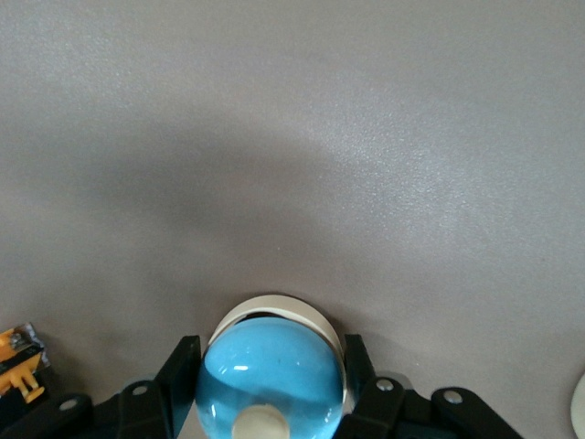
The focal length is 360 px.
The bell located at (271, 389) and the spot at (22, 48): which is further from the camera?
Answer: spot at (22, 48)
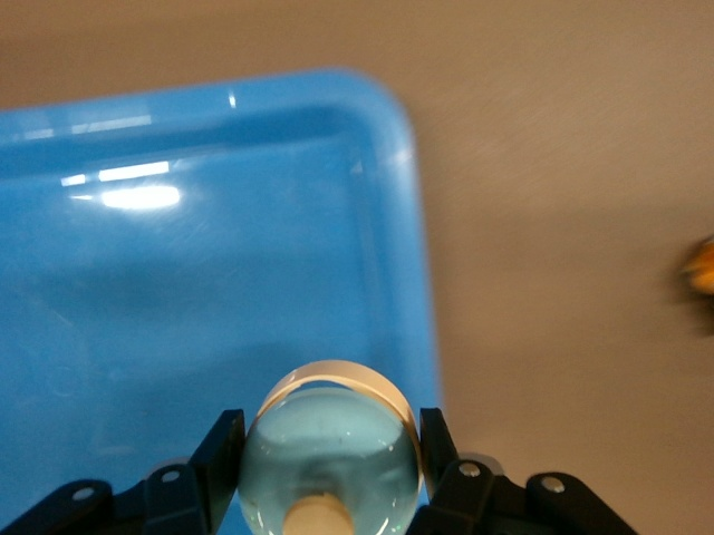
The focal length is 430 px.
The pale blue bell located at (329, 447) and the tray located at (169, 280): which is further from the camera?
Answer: tray
